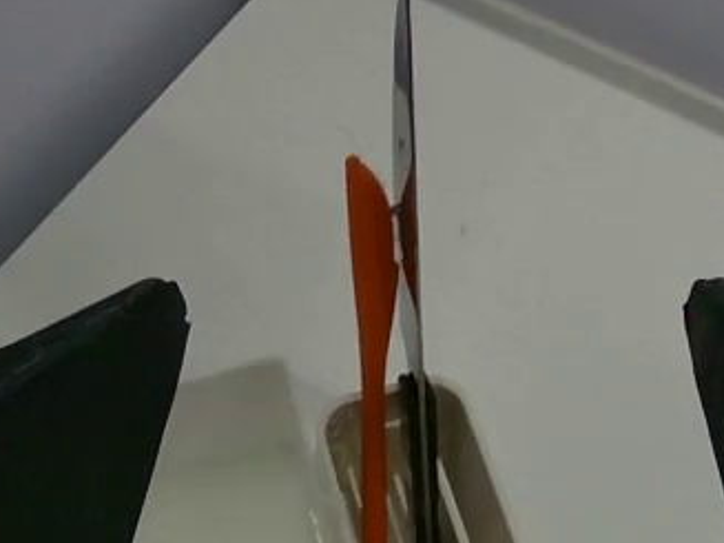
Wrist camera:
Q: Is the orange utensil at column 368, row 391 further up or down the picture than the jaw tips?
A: down
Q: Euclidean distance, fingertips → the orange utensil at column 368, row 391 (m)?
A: 0.102 m
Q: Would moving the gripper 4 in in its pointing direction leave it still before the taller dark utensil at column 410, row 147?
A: nope
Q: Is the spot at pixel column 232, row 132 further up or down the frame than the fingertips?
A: up
